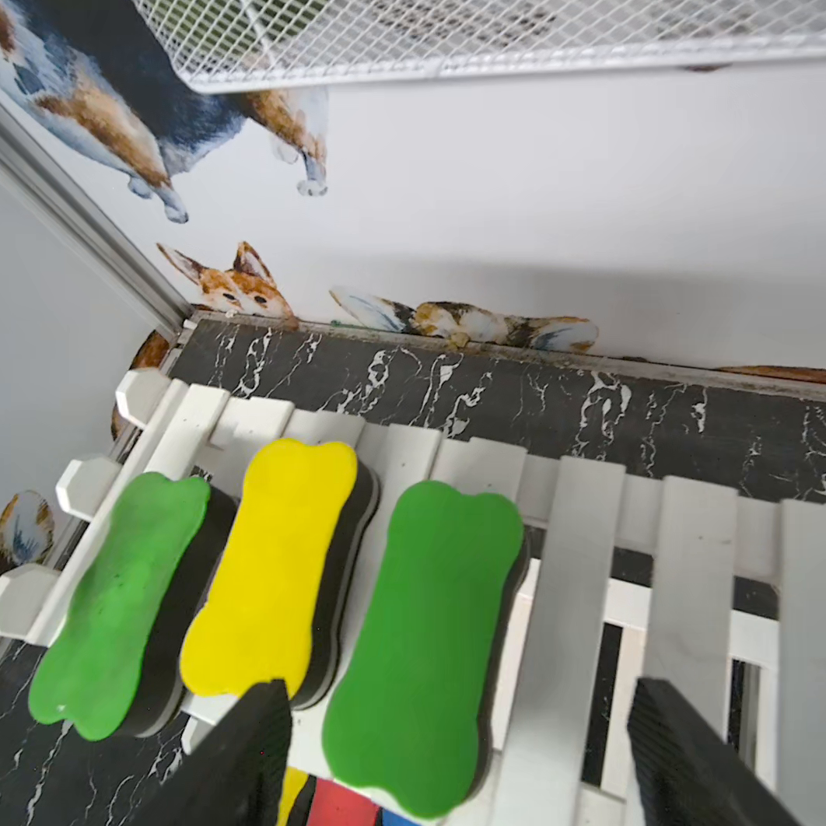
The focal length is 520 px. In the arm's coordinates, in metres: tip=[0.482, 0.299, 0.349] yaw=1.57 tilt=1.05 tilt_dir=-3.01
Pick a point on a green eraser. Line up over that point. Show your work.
Green eraser: at (424, 638)
Where the gripper would land: (525, 730)
Offset right in the image ~ -0.021 m
Offset up in the image ~ 0.017 m
Image right, in the arm's axes = (cos(yaw), sin(yaw)) = (cos(1.57), sin(1.57)) = (0.001, 1.000)
Image up, in the arm's axes = (-sin(yaw), cos(yaw)) = (-1.000, 0.001)
Move = offset right * image right + offset up * image up = -0.021 * (0.001, 1.000) + 0.017 * (-1.000, 0.001) = (-0.017, -0.021) m
New position = tip + move = (0.482, 0.299) + (-0.017, -0.021) = (0.465, 0.278) m
Distance to move = sqrt((-0.017)**2 + (-0.021)**2) = 0.027 m
Lined up before the move (within 0.02 m)? 0.027 >= 0.02, so no
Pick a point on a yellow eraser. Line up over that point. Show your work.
Yellow eraser: at (271, 565)
Where the gripper would land: (525, 730)
Offset right in the image ~ -0.068 m
Offset up in the image ~ 0.038 m
Image right, in the arm's axes = (cos(yaw), sin(yaw)) = (cos(1.57), sin(1.57)) = (0.001, 1.000)
Image up, in the arm's axes = (-sin(yaw), cos(yaw)) = (-1.000, 0.001)
Move = offset right * image right + offset up * image up = -0.068 * (0.001, 1.000) + 0.038 * (-1.000, 0.001) = (-0.038, -0.068) m
New position = tip + move = (0.482, 0.299) + (-0.038, -0.068) = (0.444, 0.231) m
Distance to move = sqrt((-0.038)**2 + (-0.068)**2) = 0.078 m
Lined up before the move (within 0.02 m)? 0.078 >= 0.02, so no
